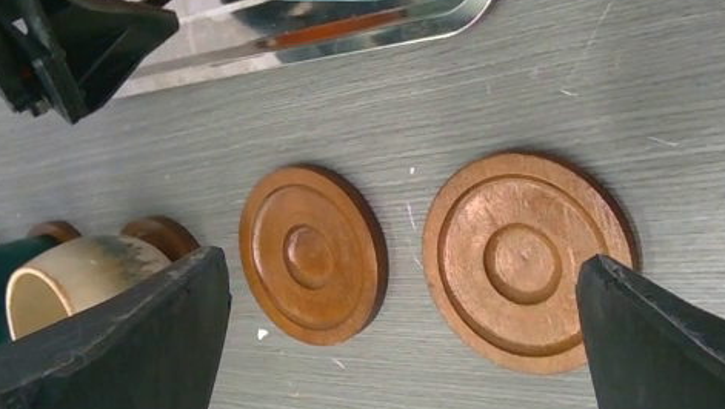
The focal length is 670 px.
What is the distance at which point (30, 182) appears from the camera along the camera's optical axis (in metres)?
0.605

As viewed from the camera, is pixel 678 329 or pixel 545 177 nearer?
pixel 678 329

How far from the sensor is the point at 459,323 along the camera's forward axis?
34.5 centimetres

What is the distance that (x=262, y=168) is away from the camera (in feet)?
1.399

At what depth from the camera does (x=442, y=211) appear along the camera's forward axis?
0.338 meters

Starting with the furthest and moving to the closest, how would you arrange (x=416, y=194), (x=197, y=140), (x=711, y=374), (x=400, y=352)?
(x=197, y=140) > (x=400, y=352) > (x=416, y=194) > (x=711, y=374)

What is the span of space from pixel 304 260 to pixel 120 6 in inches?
6.83

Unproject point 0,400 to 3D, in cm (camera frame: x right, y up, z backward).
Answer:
(-3.7, -2.0, -7.2)

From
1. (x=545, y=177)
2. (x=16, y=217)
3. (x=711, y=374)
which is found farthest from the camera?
(x=16, y=217)

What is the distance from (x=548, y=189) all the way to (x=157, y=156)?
0.298 metres

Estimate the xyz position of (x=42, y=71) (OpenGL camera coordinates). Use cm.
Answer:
(-15.0, 6.3, -32.3)

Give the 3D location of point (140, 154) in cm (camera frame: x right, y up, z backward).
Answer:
(-16.1, 3.7, -50.0)

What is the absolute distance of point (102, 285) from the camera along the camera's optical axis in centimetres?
42.0

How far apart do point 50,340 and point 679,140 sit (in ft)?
0.831

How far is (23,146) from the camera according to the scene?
0.599m

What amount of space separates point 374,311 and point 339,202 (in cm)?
6.6

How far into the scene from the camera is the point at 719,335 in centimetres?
9.0

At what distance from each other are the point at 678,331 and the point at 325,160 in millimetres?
311

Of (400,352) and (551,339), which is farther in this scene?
(400,352)

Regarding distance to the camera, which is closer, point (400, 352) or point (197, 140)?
point (400, 352)

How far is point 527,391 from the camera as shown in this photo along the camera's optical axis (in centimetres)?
34.0

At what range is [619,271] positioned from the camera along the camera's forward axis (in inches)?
4.82

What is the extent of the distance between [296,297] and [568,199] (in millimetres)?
188
